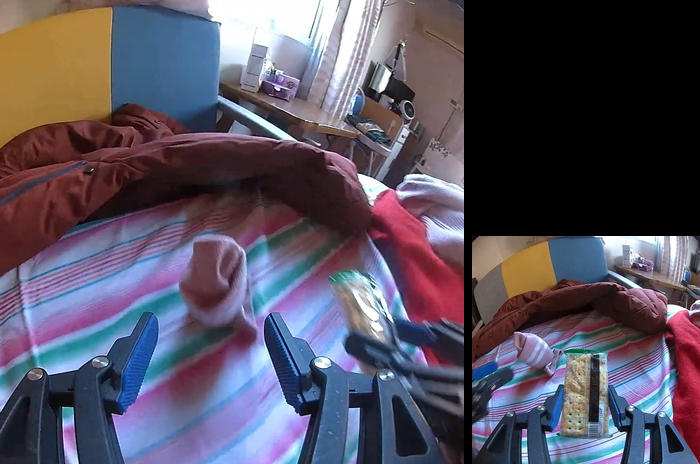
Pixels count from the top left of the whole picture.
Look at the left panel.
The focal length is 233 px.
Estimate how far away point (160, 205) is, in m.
0.267
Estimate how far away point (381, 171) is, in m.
1.547
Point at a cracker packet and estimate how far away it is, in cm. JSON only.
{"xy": [360, 305], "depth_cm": 14.1}
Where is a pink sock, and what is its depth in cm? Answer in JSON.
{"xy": [216, 286], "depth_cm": 13.6}
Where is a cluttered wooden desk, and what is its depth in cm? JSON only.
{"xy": [292, 108], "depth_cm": 76.1}
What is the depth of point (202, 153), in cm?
22.9
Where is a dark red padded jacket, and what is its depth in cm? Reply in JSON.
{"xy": [140, 172], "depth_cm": 22.2}
